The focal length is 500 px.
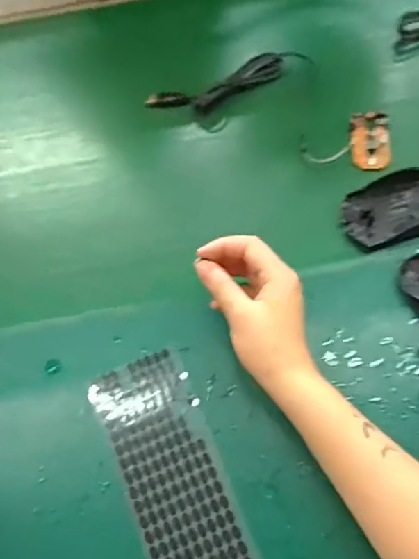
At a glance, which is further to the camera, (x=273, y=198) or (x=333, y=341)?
(x=273, y=198)

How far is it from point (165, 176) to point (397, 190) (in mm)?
246

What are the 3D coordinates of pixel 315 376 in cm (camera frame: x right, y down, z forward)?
(8.0, 7.3, 36.7)

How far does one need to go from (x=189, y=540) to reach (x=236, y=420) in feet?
0.330

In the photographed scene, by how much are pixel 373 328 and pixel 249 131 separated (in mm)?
274

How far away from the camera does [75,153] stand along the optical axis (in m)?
0.566

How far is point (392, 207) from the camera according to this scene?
48.1 cm

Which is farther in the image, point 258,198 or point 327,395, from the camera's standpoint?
point 258,198

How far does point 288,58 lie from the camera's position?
1.907 ft

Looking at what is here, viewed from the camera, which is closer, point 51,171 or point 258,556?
point 258,556

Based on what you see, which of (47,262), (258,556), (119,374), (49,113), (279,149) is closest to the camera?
(258,556)

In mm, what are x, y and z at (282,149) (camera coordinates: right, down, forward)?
(85, -145, 593)

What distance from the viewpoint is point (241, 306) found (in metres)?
0.374

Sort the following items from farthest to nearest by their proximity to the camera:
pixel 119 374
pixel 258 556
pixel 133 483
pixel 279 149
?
pixel 279 149 > pixel 119 374 > pixel 133 483 > pixel 258 556

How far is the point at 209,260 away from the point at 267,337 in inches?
3.14

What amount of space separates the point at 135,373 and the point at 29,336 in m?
0.117

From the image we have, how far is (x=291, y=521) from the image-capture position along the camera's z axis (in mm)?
367

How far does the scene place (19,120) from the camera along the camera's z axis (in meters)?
0.696

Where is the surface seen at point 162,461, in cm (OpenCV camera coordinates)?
(-3.8, 15.0, 40.3)

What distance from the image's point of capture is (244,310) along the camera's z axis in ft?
1.224

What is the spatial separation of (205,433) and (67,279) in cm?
20.7

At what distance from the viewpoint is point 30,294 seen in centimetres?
51.2

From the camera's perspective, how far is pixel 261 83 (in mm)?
581
